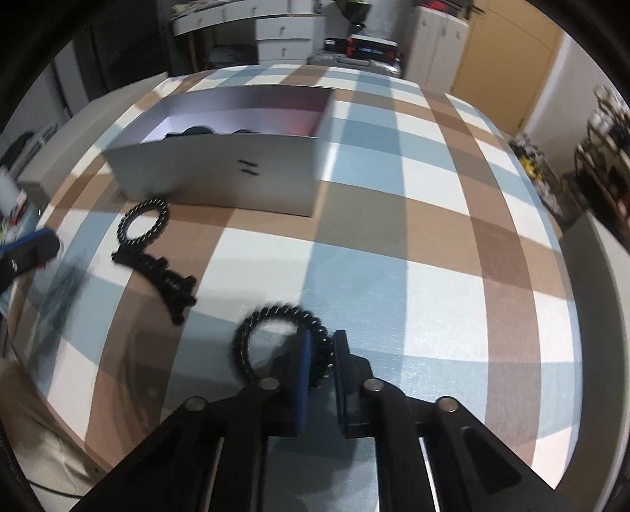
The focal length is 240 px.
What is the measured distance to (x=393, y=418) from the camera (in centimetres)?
6.0

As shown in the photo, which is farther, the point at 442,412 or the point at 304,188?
the point at 304,188

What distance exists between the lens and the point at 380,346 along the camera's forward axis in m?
0.129

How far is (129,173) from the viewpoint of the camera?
0.140 m

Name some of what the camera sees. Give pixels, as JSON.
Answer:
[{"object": "black spiral hair tie", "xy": [272, 338]}]

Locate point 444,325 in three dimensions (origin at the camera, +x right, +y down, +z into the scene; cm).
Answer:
(7.6, 3.2, 13.6)

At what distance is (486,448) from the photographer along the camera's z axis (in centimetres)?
4.4

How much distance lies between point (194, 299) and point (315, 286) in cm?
7.4

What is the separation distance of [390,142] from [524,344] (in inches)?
9.15

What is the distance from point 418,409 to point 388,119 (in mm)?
312

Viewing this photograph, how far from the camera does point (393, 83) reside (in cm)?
35.3

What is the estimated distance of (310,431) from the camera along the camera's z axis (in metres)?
0.105

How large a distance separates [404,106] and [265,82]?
0.241m

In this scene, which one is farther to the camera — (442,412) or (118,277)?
(118,277)

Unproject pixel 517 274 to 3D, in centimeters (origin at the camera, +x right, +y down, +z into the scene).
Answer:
(16.7, 0.0, 15.9)

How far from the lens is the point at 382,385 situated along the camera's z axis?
0.076 m

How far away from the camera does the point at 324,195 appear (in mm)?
180

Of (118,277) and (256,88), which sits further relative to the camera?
(256,88)
